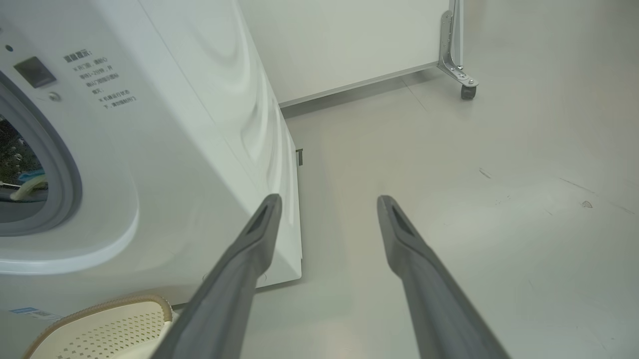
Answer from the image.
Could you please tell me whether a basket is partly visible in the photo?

Yes, part of a basket is visible at the bottom left.

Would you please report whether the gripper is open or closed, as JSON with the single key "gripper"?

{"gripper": "open"}

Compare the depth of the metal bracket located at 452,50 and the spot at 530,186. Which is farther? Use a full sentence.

Measured from the camera, the farther of the metal bracket located at 452,50 and the spot at 530,186 is the metal bracket located at 452,50.

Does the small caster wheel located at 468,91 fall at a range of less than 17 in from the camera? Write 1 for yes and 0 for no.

0

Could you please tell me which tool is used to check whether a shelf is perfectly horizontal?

A spirit level

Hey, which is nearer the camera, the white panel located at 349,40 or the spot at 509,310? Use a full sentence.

Comparing the white panel located at 349,40 and the spot at 509,310, the smaller distance from the camera belongs to the spot at 509,310.

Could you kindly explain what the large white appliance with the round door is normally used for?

It is normally used for washing laundry.

